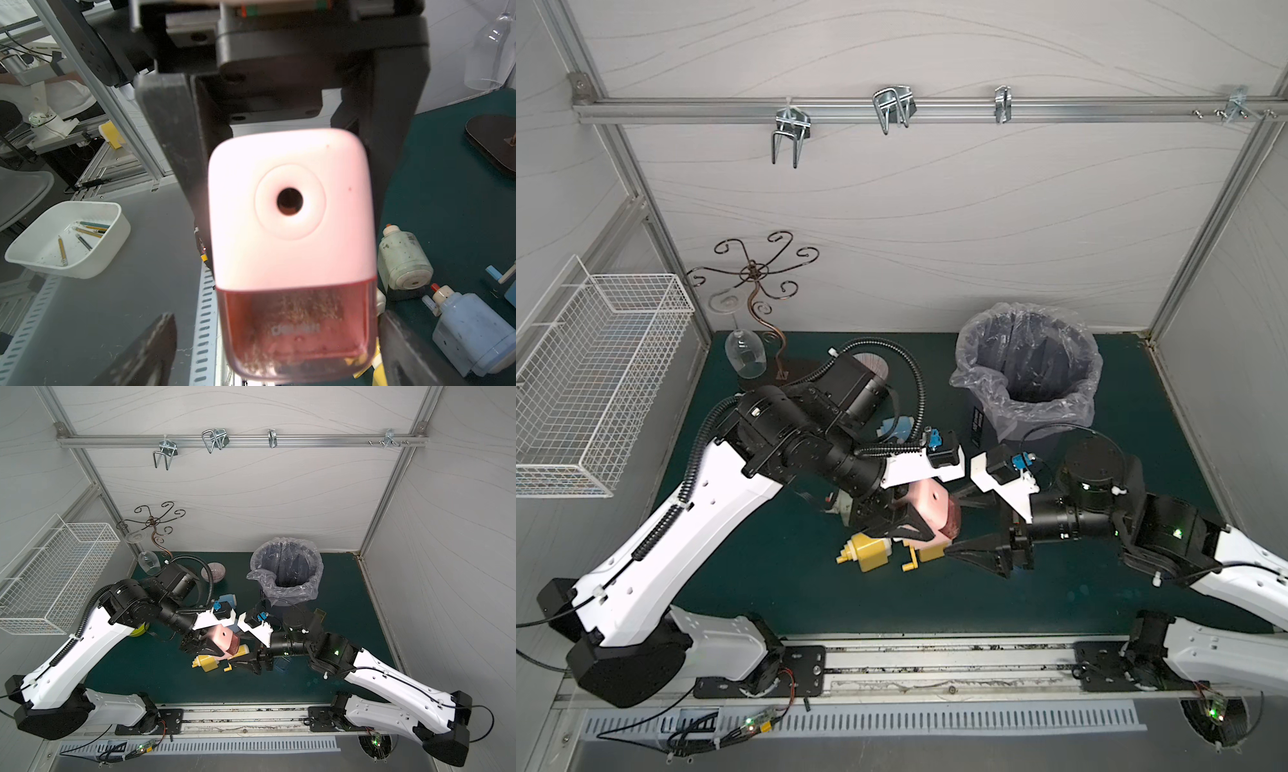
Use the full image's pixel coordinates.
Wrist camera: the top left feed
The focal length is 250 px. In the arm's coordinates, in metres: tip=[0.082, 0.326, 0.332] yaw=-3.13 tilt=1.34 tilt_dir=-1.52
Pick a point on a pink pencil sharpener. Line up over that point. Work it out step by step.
Pink pencil sharpener: at (288, 206)
Where the gripper would land: (275, 327)
Gap right in the picture ≈ 0.012 m
Gap up in the picture ≈ 0.015 m
Picture right, in the arm's axes = (cos(yaw), sin(yaw)) = (cos(-3.13), sin(-3.13)) = (-1.000, -0.012)
Picture up, in the arm's axes = (-sin(yaw), cos(yaw)) = (0.012, -1.000)
Move = gap right * picture right + gap up * picture up = 0.012 * (-1.000, -0.012) + 0.015 * (0.012, -1.000) = (-0.012, -0.015) m
Goal = tip + move = (0.082, 0.326) + (-0.012, -0.015) = (0.070, 0.311) m
Distance to move = sqrt((-0.012)^2 + (-0.015)^2) = 0.019 m
Lined up before the move (within 0.02 m)? 0.019 < 0.02, so yes
